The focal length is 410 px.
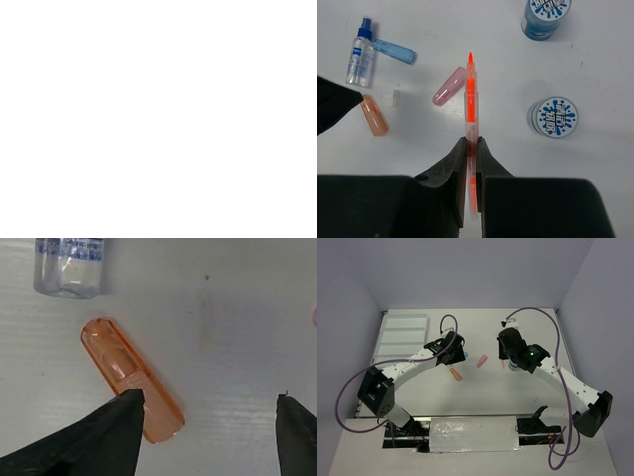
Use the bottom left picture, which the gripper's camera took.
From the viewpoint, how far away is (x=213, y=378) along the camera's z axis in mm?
259

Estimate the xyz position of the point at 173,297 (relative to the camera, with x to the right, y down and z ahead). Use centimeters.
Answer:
(0.9, -3.5, 24.2)

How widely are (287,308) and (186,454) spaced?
0.384 feet

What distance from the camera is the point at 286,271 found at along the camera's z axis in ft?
0.799

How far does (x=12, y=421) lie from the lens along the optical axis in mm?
254

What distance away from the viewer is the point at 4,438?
256 millimetres

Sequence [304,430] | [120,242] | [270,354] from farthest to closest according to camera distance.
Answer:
[270,354], [120,242], [304,430]

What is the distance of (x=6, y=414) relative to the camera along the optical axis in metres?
0.252

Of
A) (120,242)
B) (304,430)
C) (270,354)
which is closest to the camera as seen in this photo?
(304,430)

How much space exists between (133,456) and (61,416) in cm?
12.8

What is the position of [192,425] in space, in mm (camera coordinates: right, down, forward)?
(23, 45, 267)

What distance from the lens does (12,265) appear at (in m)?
0.229

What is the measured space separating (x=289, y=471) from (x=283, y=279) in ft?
0.542

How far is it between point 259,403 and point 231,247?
0.103 meters

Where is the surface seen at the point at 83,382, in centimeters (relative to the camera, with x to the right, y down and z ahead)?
(-4.3, 1.5, 25.1)

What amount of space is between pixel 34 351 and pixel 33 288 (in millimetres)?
44

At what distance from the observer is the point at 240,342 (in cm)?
25.4

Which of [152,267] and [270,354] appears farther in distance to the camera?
[270,354]

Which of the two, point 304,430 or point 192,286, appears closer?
point 304,430

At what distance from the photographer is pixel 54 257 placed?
0.672ft

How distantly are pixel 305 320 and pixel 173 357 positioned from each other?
89 millimetres

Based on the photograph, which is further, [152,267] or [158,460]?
[158,460]

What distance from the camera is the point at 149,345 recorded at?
0.249 metres
